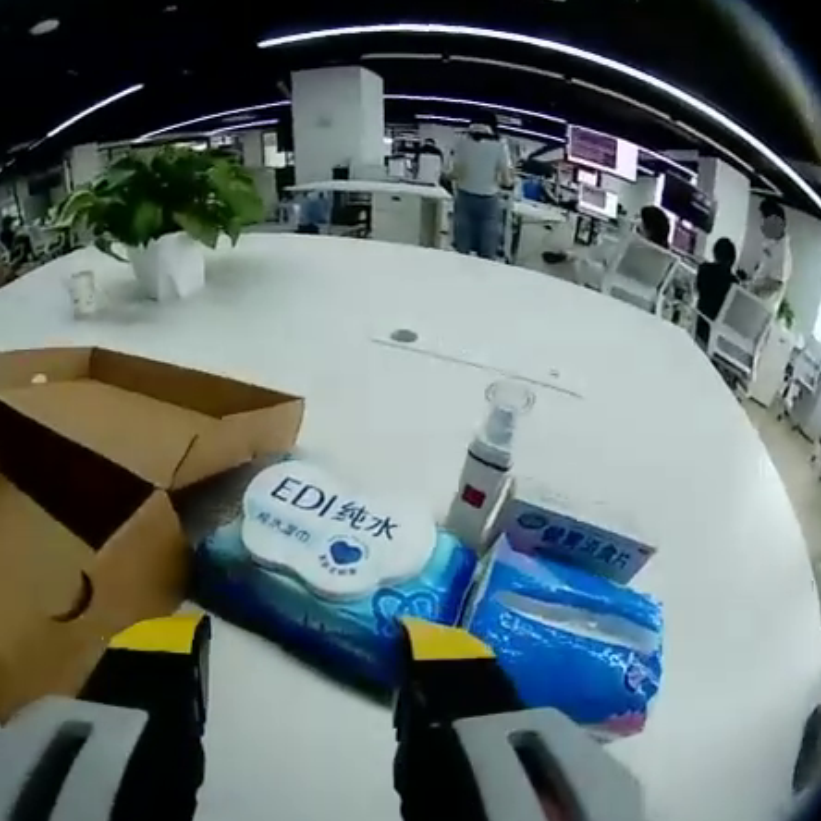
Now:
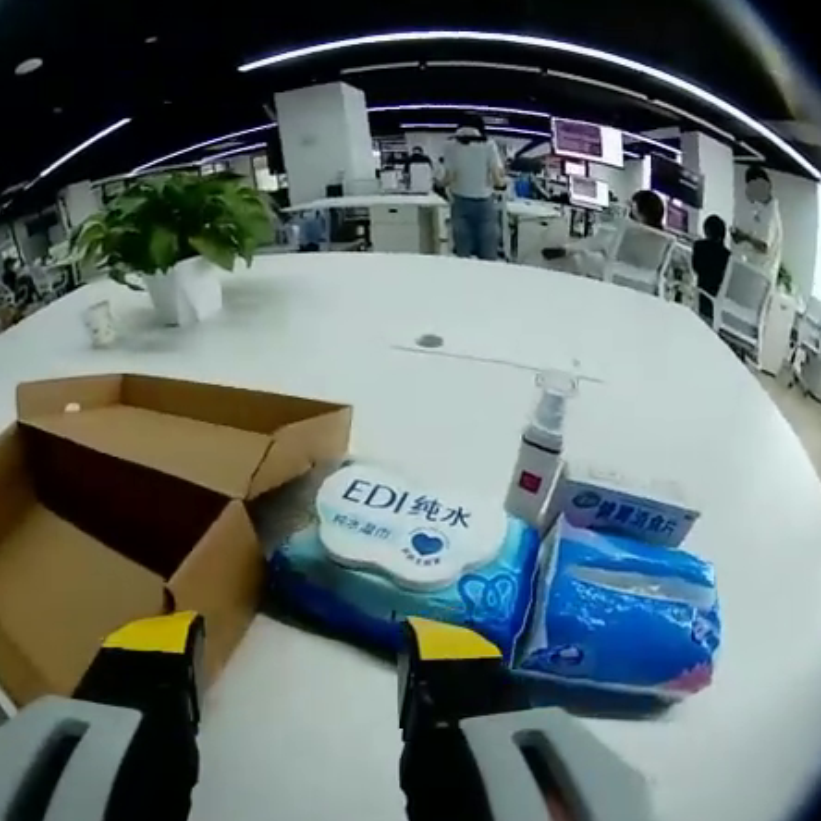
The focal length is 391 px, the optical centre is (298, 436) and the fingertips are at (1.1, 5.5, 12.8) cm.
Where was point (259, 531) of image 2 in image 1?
[186, 521]
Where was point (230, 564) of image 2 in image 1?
[152, 552]
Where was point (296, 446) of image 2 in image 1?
[239, 437]
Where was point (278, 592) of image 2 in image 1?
[202, 583]
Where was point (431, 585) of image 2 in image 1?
[344, 595]
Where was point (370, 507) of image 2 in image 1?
[296, 508]
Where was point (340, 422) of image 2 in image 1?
[289, 414]
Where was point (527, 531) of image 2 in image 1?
[460, 549]
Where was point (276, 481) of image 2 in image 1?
[208, 472]
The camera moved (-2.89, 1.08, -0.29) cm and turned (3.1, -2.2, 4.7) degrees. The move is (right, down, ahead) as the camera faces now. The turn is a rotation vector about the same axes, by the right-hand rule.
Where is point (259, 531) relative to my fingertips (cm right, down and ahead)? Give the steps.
In image 1: (186, 521)
Lens distortion: too large to triangulate
Depth ≈ 23.5 cm
Right of the camera = (x − centre x) × depth / focal length = (259 − 298) × 23.5 / 391 = -2.3 cm
Down from the camera = (y − centre y) × depth / focal length = (531 − 436) × 23.5 / 391 = 5.7 cm
From the fingertips = (right, down, depth) − fingertips = (-2.3, 5.7, 23.5) − (1.1, 5.5, 12.8) = (-3.4, 0.2, 10.7) cm
Between the fingers? no
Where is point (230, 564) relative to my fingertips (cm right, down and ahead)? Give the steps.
In image 1: (152, 552)
Lens distortion: too large to triangulate
Depth ≈ 19.3 cm
Right of the camera ≈ -3.5 cm
Down from the camera ≈ 6.6 cm
From the fingertips = (right, down, depth) − fingertips = (-3.5, 6.6, 19.3) − (1.1, 5.5, 12.8) = (-4.6, 1.1, 6.5) cm
Between the fingers? no
